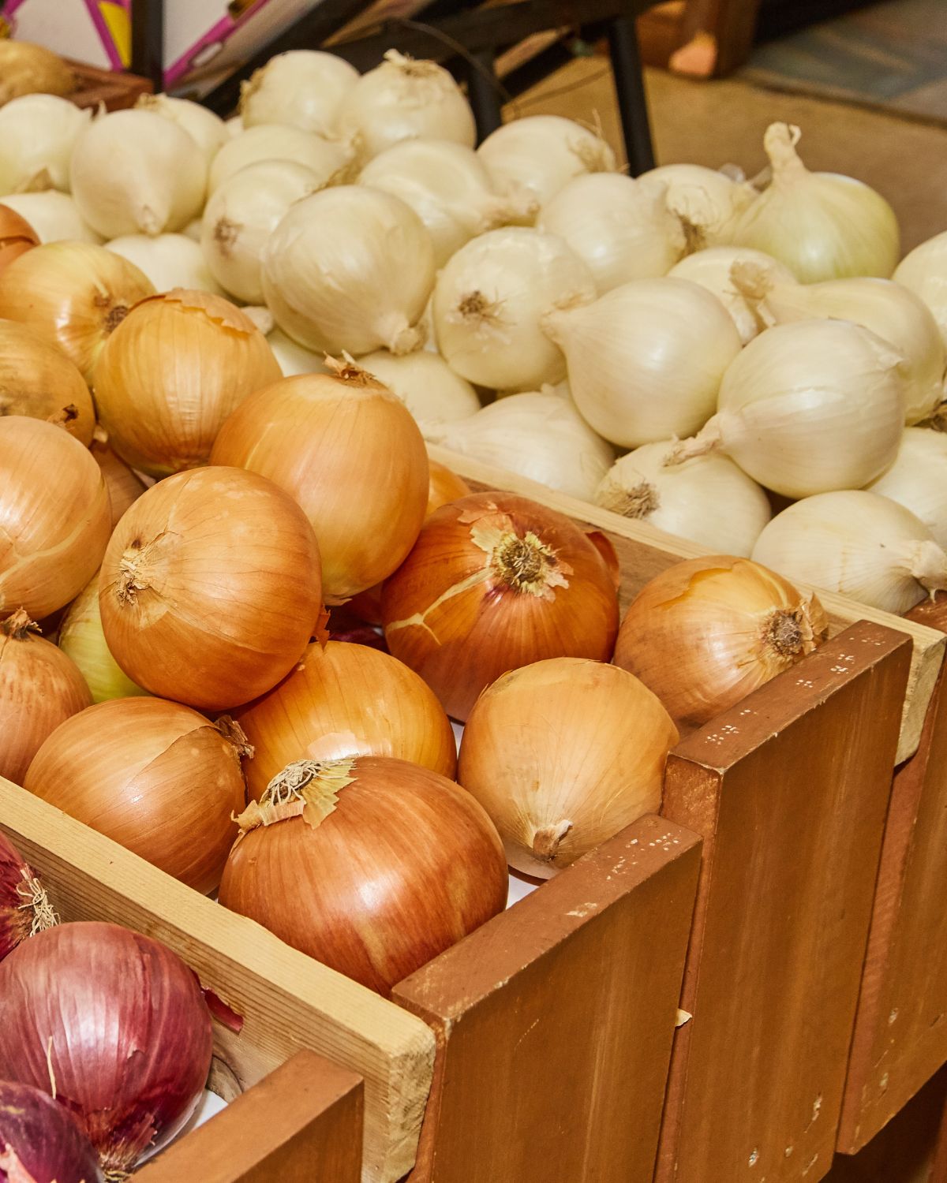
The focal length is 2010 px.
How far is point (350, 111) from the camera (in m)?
1.263
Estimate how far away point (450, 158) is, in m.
1.157
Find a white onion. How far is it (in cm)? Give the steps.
Pixel: (645, 359)
Endpoints: (570, 380), (738, 335)
Size in pixels = √((738 − 570)² + (380 − 335)²) = 174 px
Real size ≈ 8.6 cm
Distance from the camera = focal length × real size / size in pixels = 2010 × 8.6 / 174 = 99.3 cm
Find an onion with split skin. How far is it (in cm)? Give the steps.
Pixel: (357, 848)
Endpoints: (230, 856), (507, 877)
Size in pixels = √((507 − 230)² + (877 − 856)²) = 278 px
Real size ≈ 9.3 cm
Distance from the camera = focal length × real size / size in pixels = 2010 × 9.3 / 278 = 67.2 cm
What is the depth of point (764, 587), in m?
0.820
